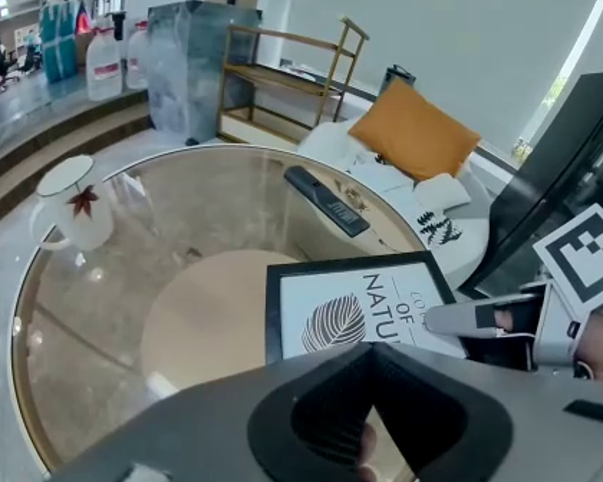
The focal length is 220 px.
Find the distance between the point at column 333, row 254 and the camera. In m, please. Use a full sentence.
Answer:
The z-distance from the camera to the point at column 333, row 254 is 0.505 m.
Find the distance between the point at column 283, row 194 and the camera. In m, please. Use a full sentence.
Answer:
The z-distance from the camera to the point at column 283, row 194 is 0.502 m.
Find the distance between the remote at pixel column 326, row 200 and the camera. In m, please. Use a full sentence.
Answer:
The z-distance from the camera to the remote at pixel column 326, row 200 is 0.342 m.
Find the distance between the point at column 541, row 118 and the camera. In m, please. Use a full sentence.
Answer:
The z-distance from the camera to the point at column 541, row 118 is 0.634 m.
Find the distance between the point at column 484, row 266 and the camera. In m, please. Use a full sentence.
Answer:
The z-distance from the camera to the point at column 484, row 266 is 0.644 m.
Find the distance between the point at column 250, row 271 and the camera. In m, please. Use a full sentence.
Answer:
The z-distance from the camera to the point at column 250, row 271 is 0.550 m.
